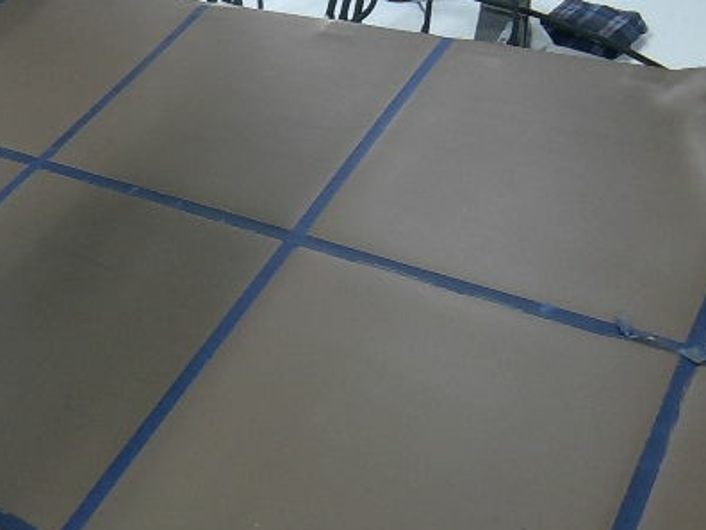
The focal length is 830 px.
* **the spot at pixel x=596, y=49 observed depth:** 73.6 cm.
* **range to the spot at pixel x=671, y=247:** 49.4 cm.
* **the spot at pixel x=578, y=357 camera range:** 45.1 cm.
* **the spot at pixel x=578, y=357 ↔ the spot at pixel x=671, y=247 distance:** 9.7 cm.
